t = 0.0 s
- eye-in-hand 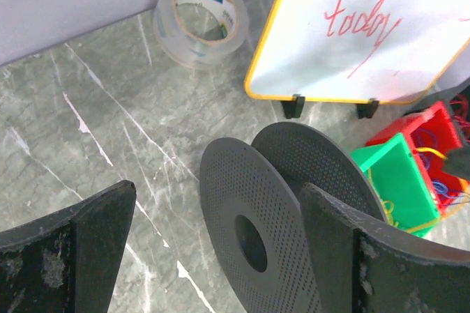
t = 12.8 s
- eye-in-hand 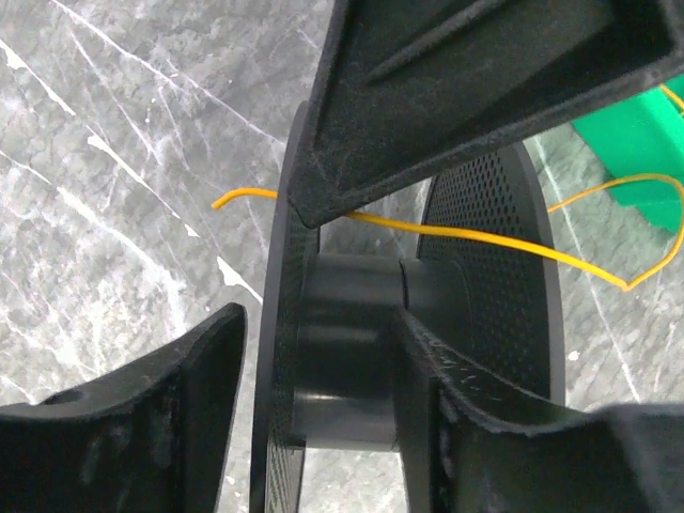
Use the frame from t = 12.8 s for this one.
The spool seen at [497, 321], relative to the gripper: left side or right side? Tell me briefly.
It's right for the spool seen at [497, 321].

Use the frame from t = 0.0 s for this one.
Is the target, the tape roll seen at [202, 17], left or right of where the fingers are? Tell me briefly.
For the tape roll seen at [202, 17], it's left.

